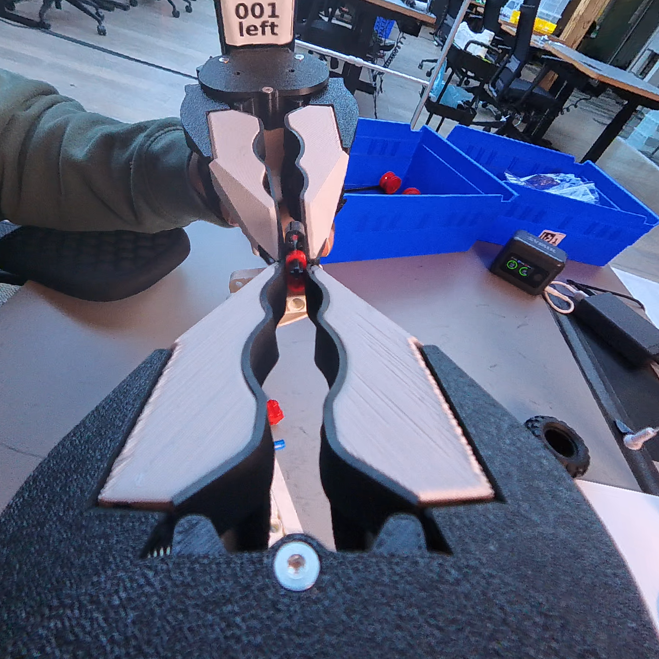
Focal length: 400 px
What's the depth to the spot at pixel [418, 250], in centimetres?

54.6 centimeters

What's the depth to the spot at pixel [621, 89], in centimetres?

269.7 centimeters

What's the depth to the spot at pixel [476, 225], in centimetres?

55.2 centimeters

